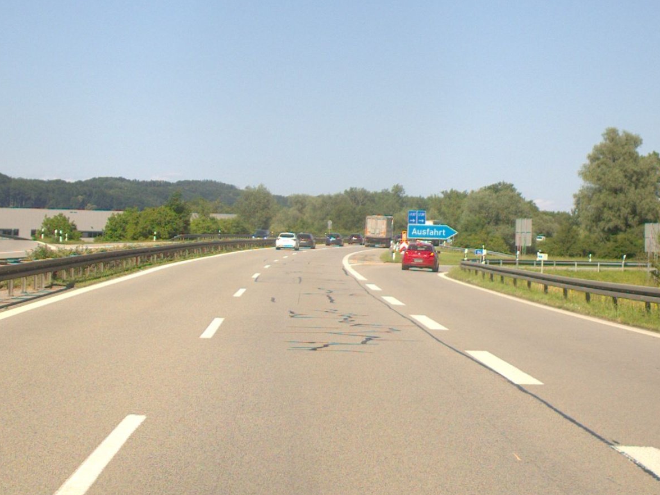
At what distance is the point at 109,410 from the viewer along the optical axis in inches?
639

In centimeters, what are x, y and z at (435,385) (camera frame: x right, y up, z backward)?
(107, -139, -1953)

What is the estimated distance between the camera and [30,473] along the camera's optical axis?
1201 centimetres

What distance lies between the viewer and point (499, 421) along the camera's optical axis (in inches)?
626

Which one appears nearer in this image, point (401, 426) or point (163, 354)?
point (401, 426)

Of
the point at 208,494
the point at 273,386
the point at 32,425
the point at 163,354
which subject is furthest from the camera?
the point at 163,354

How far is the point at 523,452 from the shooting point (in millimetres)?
13708

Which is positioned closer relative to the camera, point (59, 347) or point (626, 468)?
point (626, 468)

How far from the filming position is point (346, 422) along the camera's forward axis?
51.3 ft

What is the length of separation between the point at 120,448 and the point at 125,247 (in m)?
47.1

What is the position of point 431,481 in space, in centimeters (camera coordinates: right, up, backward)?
(63, -144, -1193)

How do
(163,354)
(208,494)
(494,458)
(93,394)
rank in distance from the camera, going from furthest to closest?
(163,354) → (93,394) → (494,458) → (208,494)

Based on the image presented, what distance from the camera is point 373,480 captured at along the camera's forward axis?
12.1 meters

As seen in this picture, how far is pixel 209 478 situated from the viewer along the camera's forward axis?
1191 cm

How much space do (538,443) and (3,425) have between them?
4.11m

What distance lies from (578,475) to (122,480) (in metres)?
2.93

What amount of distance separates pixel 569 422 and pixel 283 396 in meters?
3.14

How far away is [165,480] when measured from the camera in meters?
11.8

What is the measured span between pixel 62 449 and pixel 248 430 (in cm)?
200

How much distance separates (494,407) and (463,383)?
2.73 meters

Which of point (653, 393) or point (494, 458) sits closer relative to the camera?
point (494, 458)

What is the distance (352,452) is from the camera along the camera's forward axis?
529 inches

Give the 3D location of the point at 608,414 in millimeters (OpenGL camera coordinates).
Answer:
(2407, -1432, -16674)
